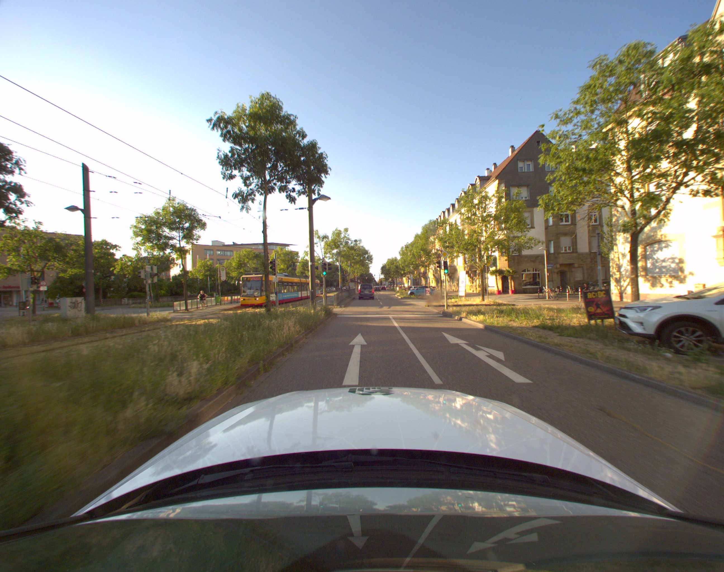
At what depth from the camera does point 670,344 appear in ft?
18.8

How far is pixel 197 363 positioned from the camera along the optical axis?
4282mm

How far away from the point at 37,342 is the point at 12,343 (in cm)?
64

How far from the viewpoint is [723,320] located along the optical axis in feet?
17.7

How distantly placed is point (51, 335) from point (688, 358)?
727 inches

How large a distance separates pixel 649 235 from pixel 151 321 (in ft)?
96.7

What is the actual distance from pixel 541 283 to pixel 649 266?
18.8 m

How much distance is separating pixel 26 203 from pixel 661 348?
2032 centimetres

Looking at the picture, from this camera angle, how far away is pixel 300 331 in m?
8.35

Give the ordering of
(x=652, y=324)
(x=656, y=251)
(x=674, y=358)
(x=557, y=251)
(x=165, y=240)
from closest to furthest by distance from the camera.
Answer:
(x=674, y=358)
(x=652, y=324)
(x=656, y=251)
(x=165, y=240)
(x=557, y=251)

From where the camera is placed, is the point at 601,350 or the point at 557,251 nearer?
the point at 601,350

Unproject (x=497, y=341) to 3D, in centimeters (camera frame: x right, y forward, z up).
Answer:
(355, 739, -153)

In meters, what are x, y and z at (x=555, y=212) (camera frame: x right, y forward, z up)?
(7.27, 10.43, 2.73)

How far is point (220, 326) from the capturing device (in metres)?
7.69

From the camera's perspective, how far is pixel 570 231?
33.9 m

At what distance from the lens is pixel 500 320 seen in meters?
10.8

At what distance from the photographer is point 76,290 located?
128 ft

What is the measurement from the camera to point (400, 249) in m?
46.4

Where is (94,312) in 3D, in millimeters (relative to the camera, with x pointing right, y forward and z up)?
(-12841, 12773, -1310)

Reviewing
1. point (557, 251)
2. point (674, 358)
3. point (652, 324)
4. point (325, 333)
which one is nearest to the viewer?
point (674, 358)

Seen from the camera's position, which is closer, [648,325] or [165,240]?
[648,325]

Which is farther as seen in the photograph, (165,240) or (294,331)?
(165,240)

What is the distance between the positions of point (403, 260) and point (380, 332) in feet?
116
